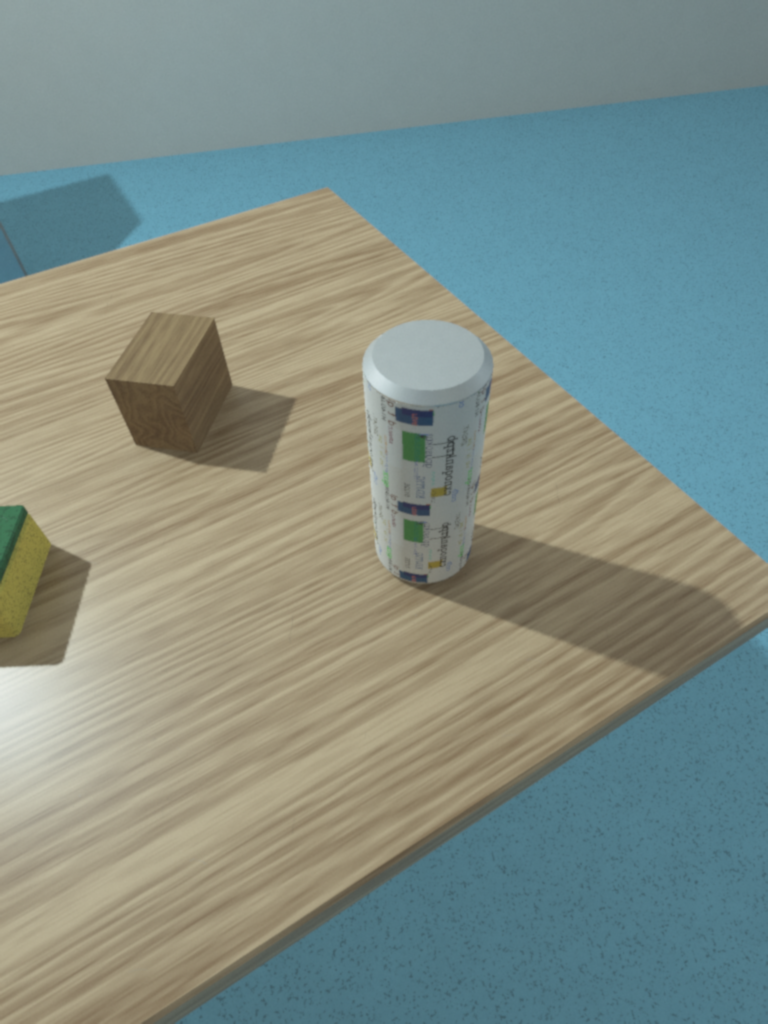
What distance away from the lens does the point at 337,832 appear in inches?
10.84

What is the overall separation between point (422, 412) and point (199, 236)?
1.440 ft

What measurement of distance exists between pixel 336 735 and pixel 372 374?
0.165m

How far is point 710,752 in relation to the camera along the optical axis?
101.7 centimetres

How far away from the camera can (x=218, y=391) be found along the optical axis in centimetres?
43.7

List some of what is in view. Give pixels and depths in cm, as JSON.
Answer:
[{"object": "block", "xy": [171, 381], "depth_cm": 37.8}]

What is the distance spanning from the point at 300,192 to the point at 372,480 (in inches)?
87.27

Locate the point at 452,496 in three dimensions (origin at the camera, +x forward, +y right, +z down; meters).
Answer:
(0.294, 0.031, -0.007)

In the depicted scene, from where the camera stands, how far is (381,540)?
337mm

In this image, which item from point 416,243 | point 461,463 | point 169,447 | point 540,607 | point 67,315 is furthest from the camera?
point 416,243

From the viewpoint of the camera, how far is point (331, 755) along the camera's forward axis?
11.63 inches

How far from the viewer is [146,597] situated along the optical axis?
0.351 meters

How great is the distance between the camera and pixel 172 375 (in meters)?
0.381

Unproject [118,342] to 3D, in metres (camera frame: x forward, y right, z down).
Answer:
(0.495, -0.202, -0.129)

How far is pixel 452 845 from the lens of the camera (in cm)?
94.7

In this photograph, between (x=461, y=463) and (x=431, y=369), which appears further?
(x=461, y=463)

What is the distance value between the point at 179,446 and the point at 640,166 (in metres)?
2.410

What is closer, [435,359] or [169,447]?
[435,359]
